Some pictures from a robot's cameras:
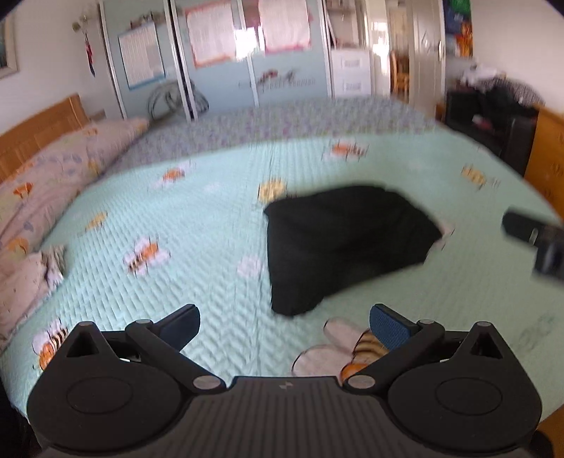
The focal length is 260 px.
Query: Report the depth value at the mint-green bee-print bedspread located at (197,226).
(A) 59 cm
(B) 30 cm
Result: (A)
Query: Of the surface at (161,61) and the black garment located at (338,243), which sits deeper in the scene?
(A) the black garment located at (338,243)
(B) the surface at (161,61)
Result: (B)
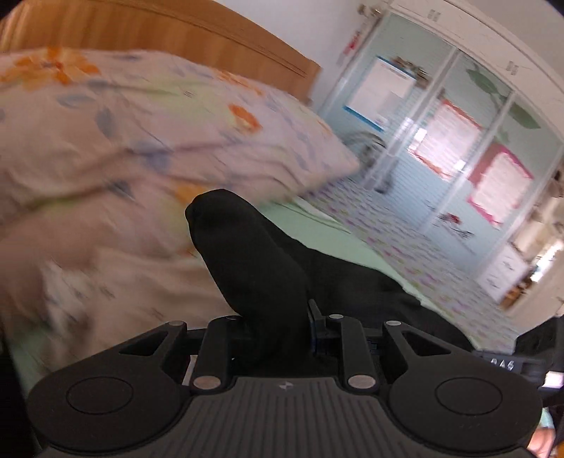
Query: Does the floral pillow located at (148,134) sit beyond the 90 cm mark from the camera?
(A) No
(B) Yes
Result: (A)
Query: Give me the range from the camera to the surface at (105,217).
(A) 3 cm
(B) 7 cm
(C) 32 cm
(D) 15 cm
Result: (C)
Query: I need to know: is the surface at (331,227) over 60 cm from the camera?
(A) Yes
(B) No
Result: (A)
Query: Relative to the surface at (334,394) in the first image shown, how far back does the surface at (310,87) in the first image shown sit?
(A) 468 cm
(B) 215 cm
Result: (B)
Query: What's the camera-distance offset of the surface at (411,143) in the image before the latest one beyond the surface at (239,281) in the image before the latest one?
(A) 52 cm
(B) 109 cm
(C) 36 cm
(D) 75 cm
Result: (C)
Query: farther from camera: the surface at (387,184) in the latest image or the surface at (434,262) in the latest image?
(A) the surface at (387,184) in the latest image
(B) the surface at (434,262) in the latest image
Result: (A)
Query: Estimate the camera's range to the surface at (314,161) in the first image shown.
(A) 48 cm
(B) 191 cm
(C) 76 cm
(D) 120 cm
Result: (C)
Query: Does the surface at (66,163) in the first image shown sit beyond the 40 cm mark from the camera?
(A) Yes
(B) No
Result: (A)
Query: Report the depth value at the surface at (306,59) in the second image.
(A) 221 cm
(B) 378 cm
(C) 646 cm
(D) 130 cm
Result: (D)
